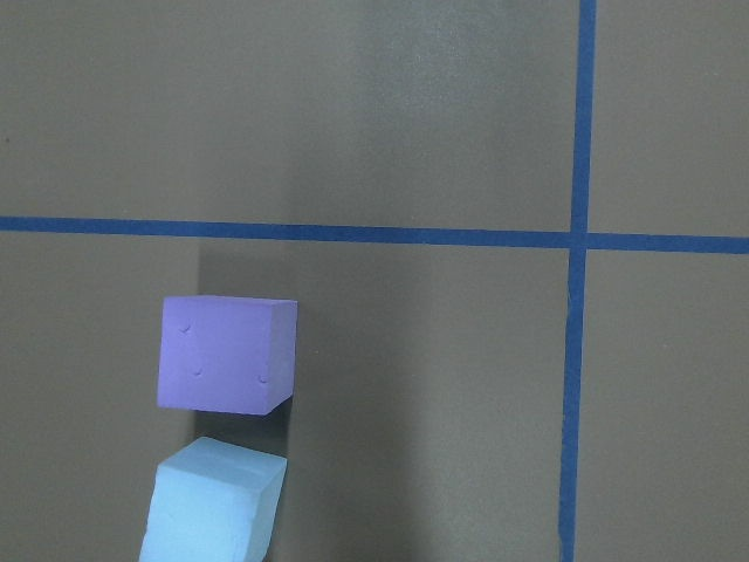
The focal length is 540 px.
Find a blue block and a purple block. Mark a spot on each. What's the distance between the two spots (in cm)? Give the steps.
Blue block: at (213, 505), depth ~ 29.1 cm
Purple block: at (225, 355), depth ~ 29.0 cm
Difference in the image plane ~ 8.1 cm
Depth difference = 29.1 - 29.0 = 0.1 cm
Distance = sqrt(difference in the image plane**2 + depth difference**2) = sqrt(8.1**2 + 0.1**2) = 8.1 cm
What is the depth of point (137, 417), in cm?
35.7
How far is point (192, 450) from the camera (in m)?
0.326
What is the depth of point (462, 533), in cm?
33.6
